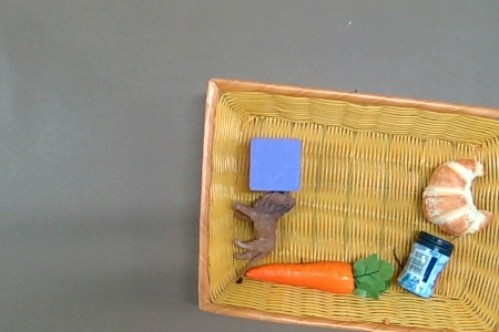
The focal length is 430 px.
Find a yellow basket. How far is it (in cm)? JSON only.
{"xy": [374, 147], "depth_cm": 56.9}
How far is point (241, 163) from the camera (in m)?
0.568
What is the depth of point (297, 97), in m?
0.509
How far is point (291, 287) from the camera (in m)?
0.574
